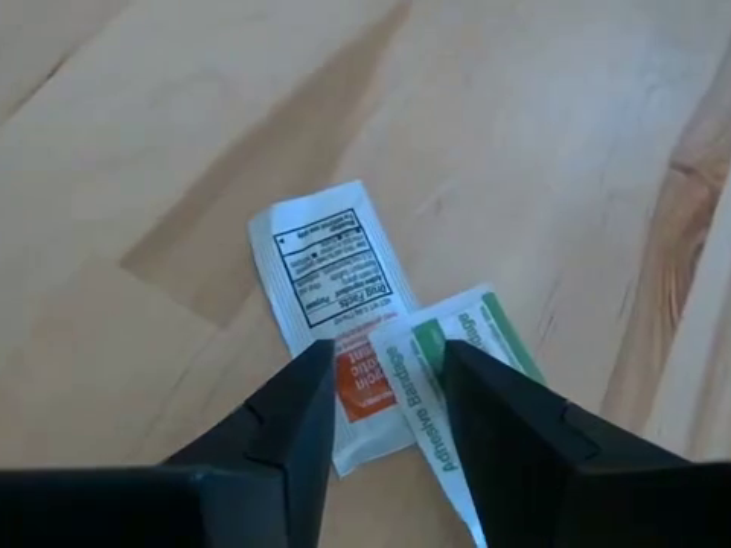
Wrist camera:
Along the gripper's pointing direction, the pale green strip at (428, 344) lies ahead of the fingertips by 0.3 inches.
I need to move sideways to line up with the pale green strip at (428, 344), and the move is 0.3 inches right.
